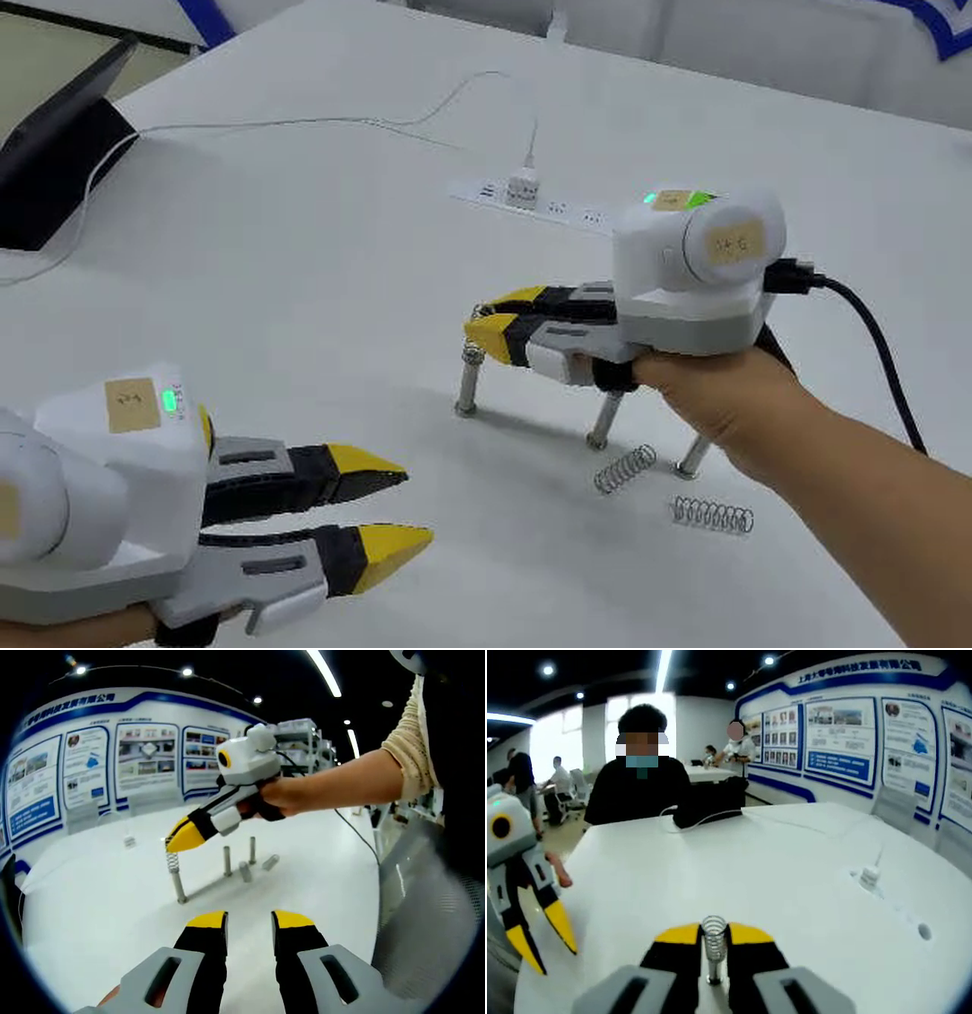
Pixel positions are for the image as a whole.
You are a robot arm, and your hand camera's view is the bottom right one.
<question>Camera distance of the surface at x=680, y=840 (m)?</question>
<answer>0.45</answer>
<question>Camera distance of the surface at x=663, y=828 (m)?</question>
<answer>0.51</answer>
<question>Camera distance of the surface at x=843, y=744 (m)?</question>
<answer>1.78</answer>
